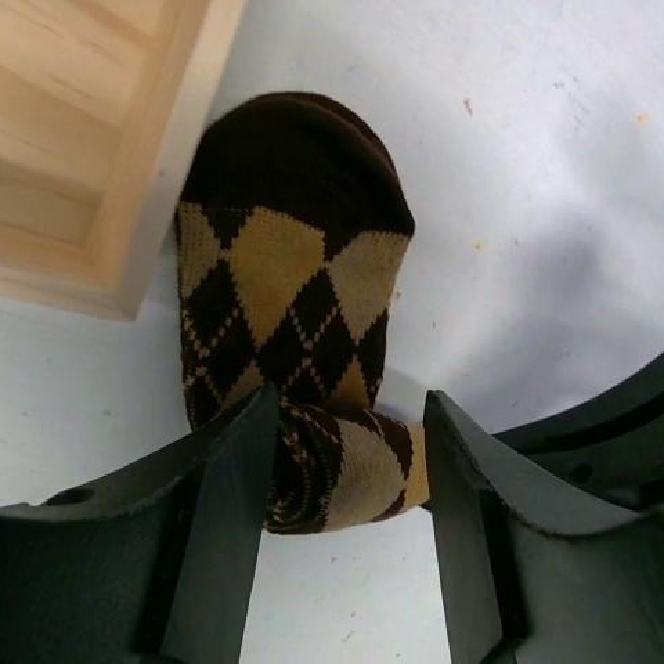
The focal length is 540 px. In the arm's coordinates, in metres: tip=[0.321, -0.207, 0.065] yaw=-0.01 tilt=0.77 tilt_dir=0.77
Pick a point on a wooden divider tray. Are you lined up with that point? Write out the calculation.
Wooden divider tray: pixel (71, 104)
Where the gripper would land if lowered straight down: (286, 352)
Offset right in the picture ≈ -0.051 m
Offset up in the picture ≈ 0.075 m
Picture right, in the arm's axes = (cos(yaw), sin(yaw)) = (cos(-0.01), sin(-0.01)) = (1.000, -0.010)
Picture up, in the arm's axes = (-sin(yaw), cos(yaw)) = (0.010, 1.000)
Move = offset right * picture right + offset up * picture up = -0.051 * (1.000, -0.010) + 0.075 * (0.010, 1.000) = (-0.050, 0.076) m
New position = tip + move = (0.321, -0.207) + (-0.050, 0.076) = (0.271, -0.131) m
Length of the move = sqrt((-0.050)^2 + 0.076^2) = 0.091 m
Lined up (within 0.02 m)? 0.091 >= 0.02, so no
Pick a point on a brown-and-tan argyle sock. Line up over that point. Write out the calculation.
Brown-and-tan argyle sock: pixel (295, 222)
Where the gripper would land if lowered straight down: (286, 352)
Offset right in the picture ≈ 0.007 m
Offset up in the picture ≈ 0.042 m
Picture right, in the arm's axes = (cos(yaw), sin(yaw)) = (cos(-0.01), sin(-0.01)) = (1.000, -0.010)
Picture up, in the arm's axes = (-sin(yaw), cos(yaw)) = (0.010, 1.000)
Move = offset right * picture right + offset up * picture up = 0.007 * (1.000, -0.010) + 0.042 * (0.010, 1.000) = (0.007, 0.042) m
New position = tip + move = (0.321, -0.207) + (0.007, 0.042) = (0.328, -0.165) m
Length of the move = sqrt(0.007^2 + 0.042^2) = 0.043 m
Lined up already (within 0.02 m)? 0.043 >= 0.02, so no
